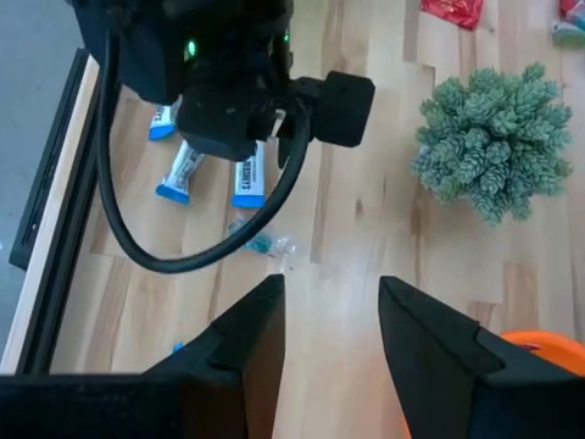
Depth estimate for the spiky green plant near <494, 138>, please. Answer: 34.8cm
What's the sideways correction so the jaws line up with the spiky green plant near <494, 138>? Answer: Right: 16.2cm
